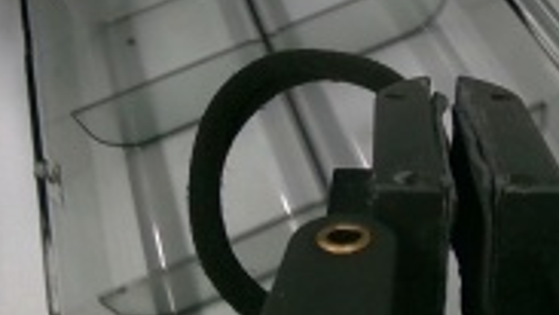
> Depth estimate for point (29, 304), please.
8.0 inches
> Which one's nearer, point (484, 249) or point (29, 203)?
point (484, 249)
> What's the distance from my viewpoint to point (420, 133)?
3.2 inches
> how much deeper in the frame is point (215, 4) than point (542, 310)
6.9 inches
